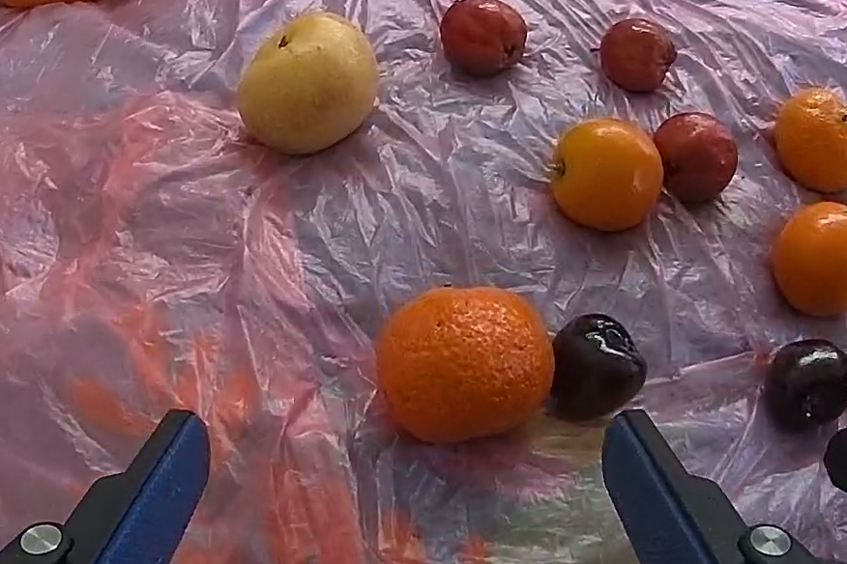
[request] Suppose this photo were printed on window glass so it reads correctly from indoors. Seen from outdoors, is the yellow pear to the right or left of the dark plum?
[reply] right
[request] Suppose the yellow pear is rotated so it points at the dark plum. Does it then point right or left in the camera's view?
[reply] right
